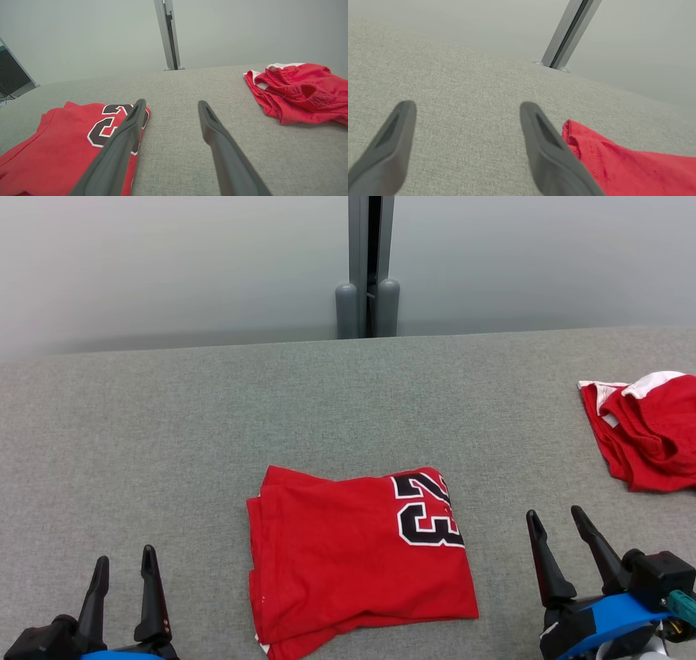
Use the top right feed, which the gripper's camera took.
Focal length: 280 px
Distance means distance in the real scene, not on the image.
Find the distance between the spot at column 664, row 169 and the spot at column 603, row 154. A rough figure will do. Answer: 5 cm.
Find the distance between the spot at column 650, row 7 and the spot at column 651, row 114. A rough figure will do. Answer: 40 cm.
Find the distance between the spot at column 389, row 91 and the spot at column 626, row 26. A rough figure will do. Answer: 65 cm.
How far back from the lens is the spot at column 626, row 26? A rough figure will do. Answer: 74 cm.
